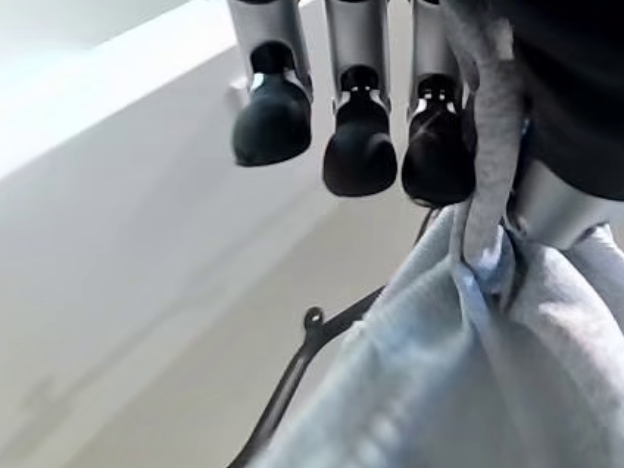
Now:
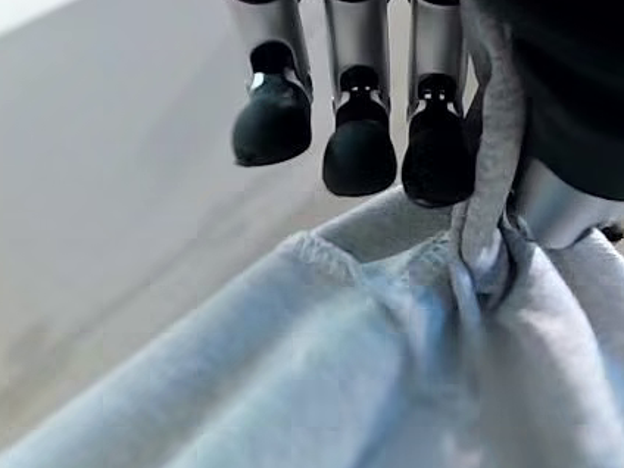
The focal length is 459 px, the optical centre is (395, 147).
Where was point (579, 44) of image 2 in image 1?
on the gripper
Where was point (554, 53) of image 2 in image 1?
on the gripper
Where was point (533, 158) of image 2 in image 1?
on the gripper
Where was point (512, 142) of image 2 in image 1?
on the gripper
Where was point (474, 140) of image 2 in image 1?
on the gripper
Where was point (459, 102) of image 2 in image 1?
on the gripper
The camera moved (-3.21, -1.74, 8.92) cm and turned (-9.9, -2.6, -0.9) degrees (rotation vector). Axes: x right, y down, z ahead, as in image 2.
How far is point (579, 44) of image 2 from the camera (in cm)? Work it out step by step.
In image 1: it moves with the camera, so can't triangulate
Depth ≈ 6.5 cm
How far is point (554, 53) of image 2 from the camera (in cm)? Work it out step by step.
In image 1: it moves with the camera, so can't triangulate
Depth ≈ 7.1 cm
